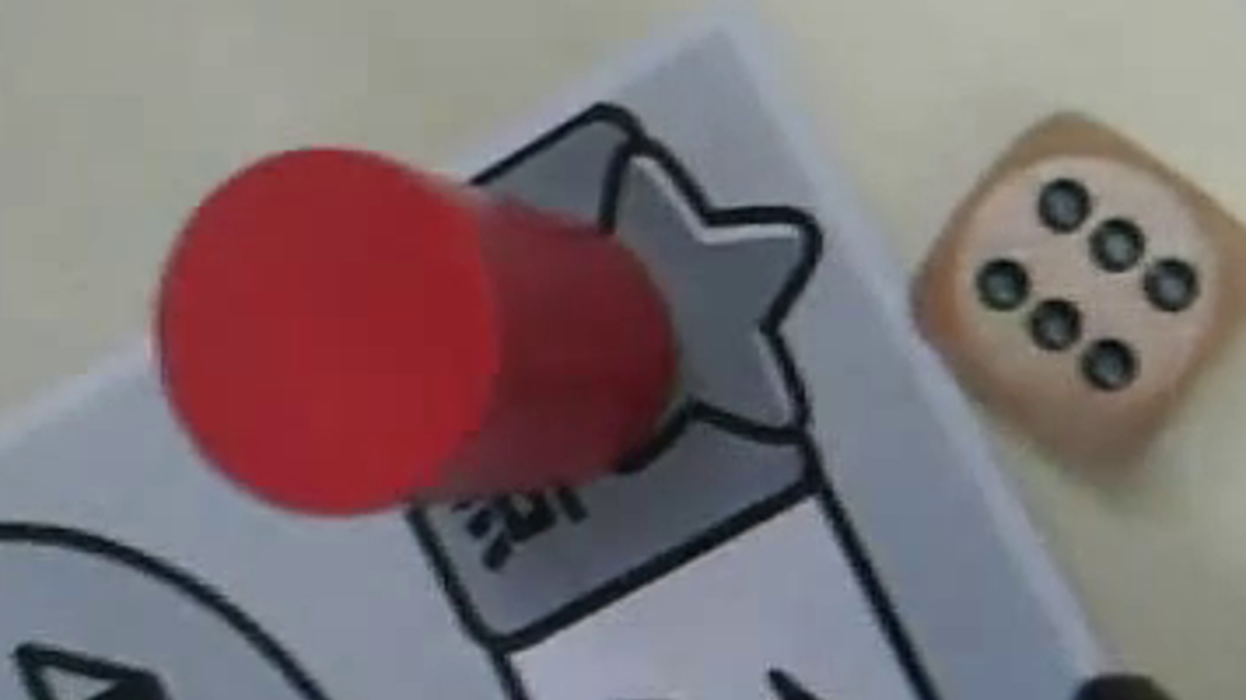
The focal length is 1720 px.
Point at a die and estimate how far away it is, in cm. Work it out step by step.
Pixel: (1083, 285)
Opposite edges: (987, 403), (1177, 174)
Apparent span = sqrt((1177 - 987)^2 + (403 - 174)^2) = 298 px
Physical span ≈ 2.9 cm
Depth = focal length * physical span / apparent span = 1720 * 2.9 / 298 = 16.7 cm
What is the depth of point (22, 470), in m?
0.226
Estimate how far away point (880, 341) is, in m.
0.204
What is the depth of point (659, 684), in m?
0.209
